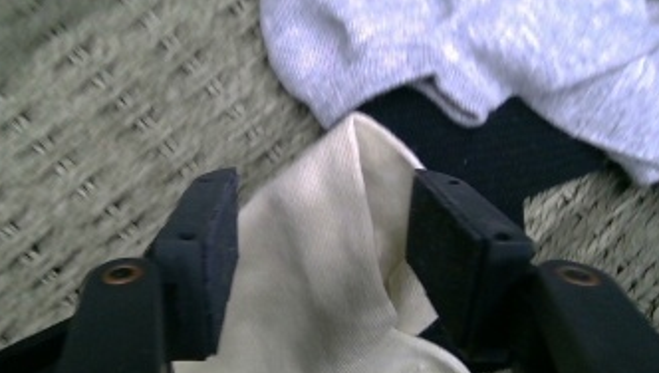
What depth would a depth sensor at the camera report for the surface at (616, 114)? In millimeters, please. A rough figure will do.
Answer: Depth: 153 mm.
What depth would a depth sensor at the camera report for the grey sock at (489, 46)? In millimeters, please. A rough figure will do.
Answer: Depth: 142 mm.
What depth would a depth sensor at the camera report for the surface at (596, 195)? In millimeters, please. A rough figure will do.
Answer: Depth: 175 mm.
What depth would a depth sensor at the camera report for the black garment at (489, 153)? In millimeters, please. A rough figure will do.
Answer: Depth: 151 mm.
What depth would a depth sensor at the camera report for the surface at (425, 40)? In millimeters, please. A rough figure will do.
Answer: Depth: 140 mm.
